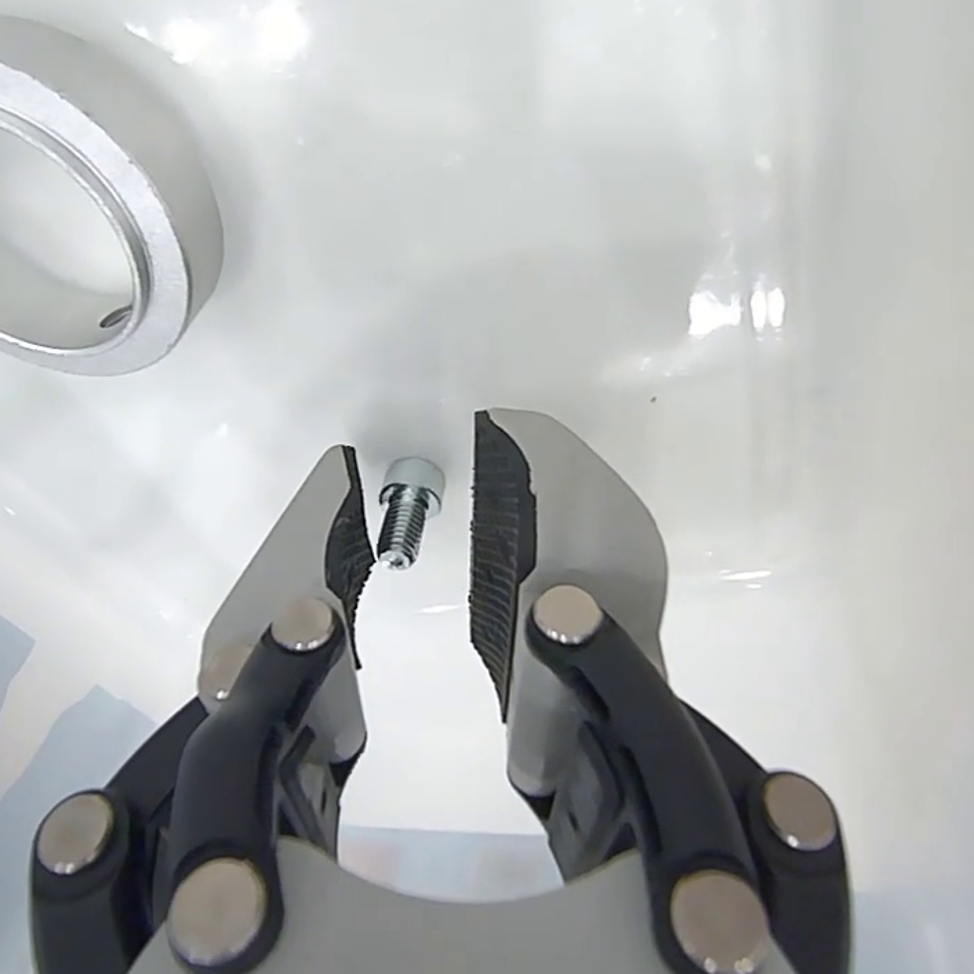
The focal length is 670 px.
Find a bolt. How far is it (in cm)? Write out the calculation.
Location: (402, 520)
Edge pixels: (391, 569), (421, 457)
Size in the image = √((421 - 391)² + (569 - 457)²) = 116 px
Physical size ≈ 2.3 cm
Distance = focal length × physical size / size in the image = 670 × 2.3 / 116 = 13.3 cm
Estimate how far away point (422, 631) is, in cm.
18.1
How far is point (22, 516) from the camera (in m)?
0.167
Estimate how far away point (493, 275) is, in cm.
10.2
